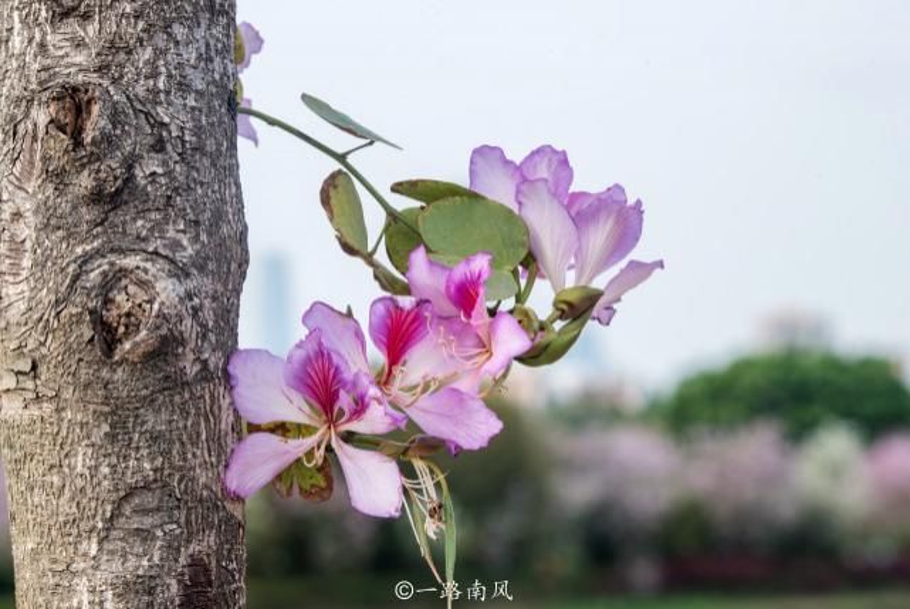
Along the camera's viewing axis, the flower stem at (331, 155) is forty-four inches out.
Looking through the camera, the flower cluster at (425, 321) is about forty inches away.
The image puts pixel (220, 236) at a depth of forty inches.
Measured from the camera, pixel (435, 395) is forty inches away.
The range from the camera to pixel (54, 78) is forty inches.
